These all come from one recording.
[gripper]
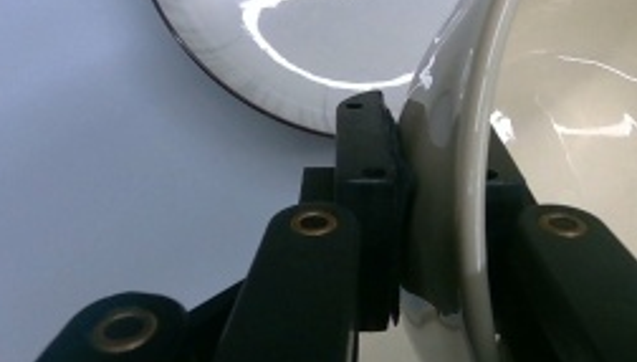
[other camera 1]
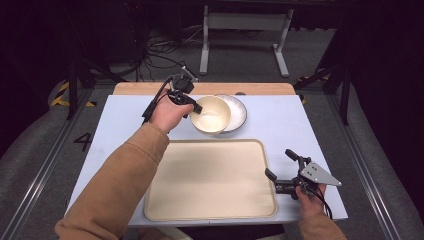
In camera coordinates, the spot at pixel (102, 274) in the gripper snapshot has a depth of 224 mm.
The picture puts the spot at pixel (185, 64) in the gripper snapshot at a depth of 243 mm.
